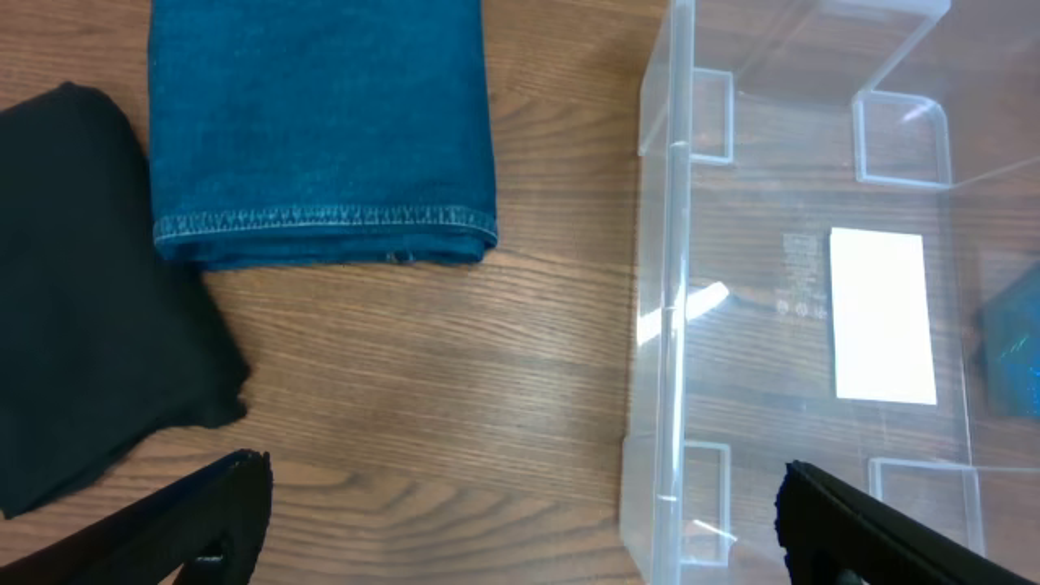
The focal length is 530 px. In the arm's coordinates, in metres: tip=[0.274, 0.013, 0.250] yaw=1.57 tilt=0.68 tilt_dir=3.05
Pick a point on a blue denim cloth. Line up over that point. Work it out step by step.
Blue denim cloth: pixel (322, 161)
Going straight down, the gripper lands at: (490, 430)
Error right in the picture ≈ -0.105 m
Error up in the picture ≈ 0.157 m
Picture right, in the arm's axes = (cos(yaw), sin(yaw)) = (cos(1.57), sin(1.57)) = (0.001, 1.000)
Picture up, in the arm's axes = (-sin(yaw), cos(yaw)) = (-1.000, 0.001)
Move = error right * picture right + error up * picture up = -0.105 * (0.001, 1.000) + 0.157 * (-1.000, 0.001) = (-0.157, -0.105) m
Goal = tip + move = (0.274, 0.013) + (-0.157, -0.105) = (0.117, -0.092) m
Length of the move = sqrt((-0.157)^2 + (-0.105)^2) = 0.189 m
Lined up to begin with (within 0.02 m)? 0.189 >= 0.02, so no
